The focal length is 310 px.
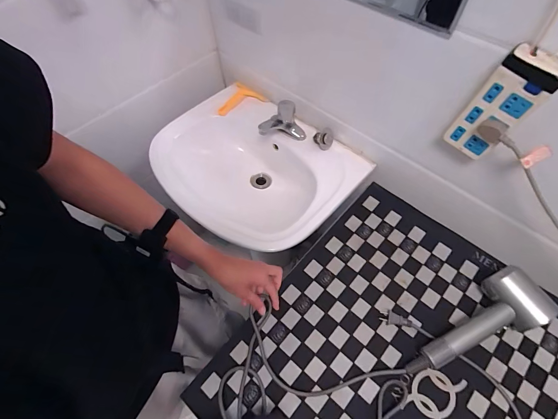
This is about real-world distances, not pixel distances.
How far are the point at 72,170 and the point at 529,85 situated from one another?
25.15 inches

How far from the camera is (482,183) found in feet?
2.163

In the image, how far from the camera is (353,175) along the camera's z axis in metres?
0.832

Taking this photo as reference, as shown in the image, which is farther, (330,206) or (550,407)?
(330,206)

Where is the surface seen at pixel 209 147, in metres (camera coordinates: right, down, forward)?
(-0.224, -0.199, 0.981)

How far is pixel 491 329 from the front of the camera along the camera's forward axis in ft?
1.747

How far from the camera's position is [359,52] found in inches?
27.30

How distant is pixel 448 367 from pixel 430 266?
0.616 ft

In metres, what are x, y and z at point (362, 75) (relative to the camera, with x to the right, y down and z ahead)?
(0.201, -0.322, 0.735)

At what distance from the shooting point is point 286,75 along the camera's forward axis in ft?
2.940

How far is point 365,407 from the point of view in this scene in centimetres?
52.0

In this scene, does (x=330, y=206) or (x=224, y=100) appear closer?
(x=330, y=206)

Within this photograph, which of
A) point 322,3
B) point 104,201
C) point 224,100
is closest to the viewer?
point 104,201

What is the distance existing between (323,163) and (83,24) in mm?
680

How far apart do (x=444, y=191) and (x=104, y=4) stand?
2.975ft

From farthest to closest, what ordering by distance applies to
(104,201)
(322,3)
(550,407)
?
1. (322,3)
2. (550,407)
3. (104,201)

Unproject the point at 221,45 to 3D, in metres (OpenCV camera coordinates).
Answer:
(-0.182, -0.520, 0.971)

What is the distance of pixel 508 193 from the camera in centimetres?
63.2

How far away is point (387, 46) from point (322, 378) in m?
0.660

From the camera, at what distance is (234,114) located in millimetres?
1002

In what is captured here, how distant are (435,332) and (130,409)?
1.701 ft

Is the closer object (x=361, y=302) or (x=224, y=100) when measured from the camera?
(x=361, y=302)

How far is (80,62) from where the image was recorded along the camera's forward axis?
30.43 inches
